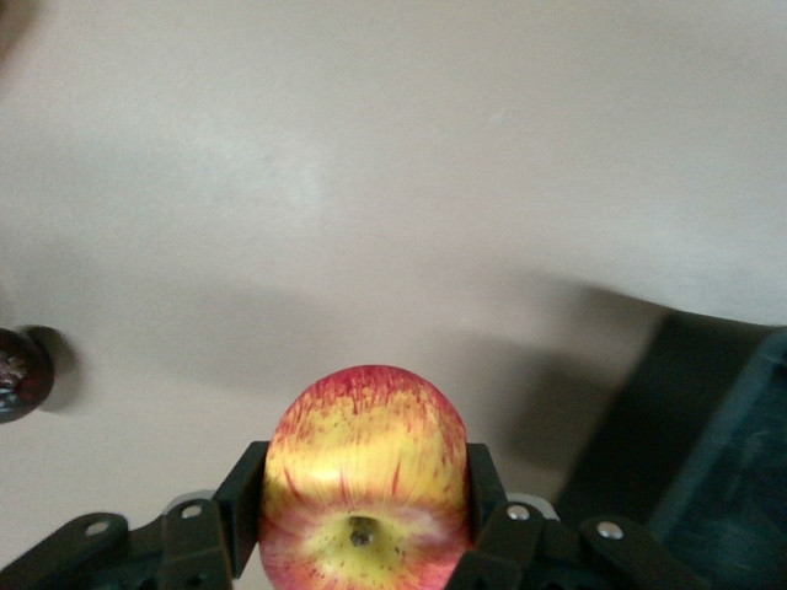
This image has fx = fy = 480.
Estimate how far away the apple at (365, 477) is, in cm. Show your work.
Physical span ≈ 5.8 cm
Edge pixels: (263, 477), (467, 477)
Apparent span = 467 - 263 = 204 px
Distance = focal length * physical span / apparent span = 480 * 5.8 / 204 = 13.6 cm
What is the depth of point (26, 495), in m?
0.349
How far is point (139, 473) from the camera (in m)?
0.339
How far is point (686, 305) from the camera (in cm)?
29.3
